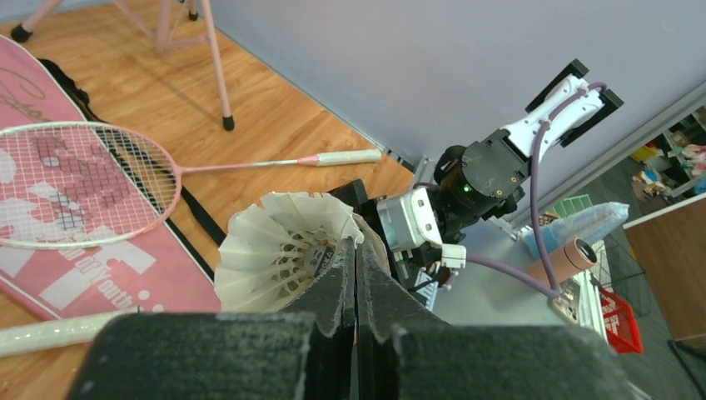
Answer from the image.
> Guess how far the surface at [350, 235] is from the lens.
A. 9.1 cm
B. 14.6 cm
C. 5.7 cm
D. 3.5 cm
B. 14.6 cm
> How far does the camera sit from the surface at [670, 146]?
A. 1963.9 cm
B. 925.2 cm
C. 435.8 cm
C. 435.8 cm
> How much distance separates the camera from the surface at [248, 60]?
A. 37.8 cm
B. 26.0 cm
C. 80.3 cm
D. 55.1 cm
C. 80.3 cm
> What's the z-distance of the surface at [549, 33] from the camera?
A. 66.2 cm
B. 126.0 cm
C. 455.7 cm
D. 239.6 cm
A. 66.2 cm
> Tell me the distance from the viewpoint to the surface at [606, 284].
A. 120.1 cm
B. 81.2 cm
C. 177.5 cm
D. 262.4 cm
D. 262.4 cm
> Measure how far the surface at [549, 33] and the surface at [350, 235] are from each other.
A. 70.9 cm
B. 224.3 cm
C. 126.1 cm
A. 70.9 cm
